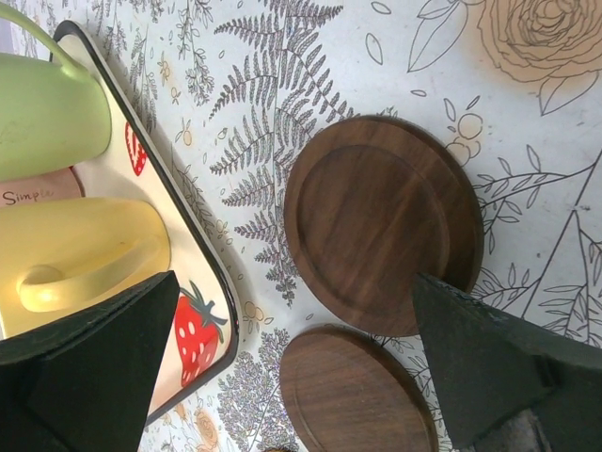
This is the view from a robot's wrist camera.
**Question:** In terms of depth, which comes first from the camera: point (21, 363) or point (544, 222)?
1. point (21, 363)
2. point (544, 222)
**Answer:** 1.

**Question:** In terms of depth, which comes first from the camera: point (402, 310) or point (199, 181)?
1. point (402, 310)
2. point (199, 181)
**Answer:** 1.

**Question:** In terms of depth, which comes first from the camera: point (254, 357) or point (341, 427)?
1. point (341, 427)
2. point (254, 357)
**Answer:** 1.

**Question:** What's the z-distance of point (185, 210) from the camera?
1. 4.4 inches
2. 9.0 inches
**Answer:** 2.

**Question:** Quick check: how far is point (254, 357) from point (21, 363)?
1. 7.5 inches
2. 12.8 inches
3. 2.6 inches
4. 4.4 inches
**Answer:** 1.

